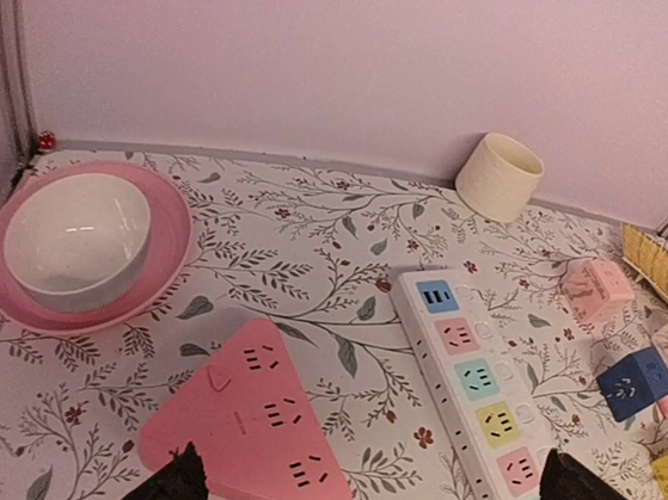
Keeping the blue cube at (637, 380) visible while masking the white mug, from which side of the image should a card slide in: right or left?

left

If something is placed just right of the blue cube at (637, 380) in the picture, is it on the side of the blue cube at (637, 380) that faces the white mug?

no

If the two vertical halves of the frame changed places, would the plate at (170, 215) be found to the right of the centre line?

yes

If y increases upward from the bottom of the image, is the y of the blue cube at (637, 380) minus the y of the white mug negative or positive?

negative

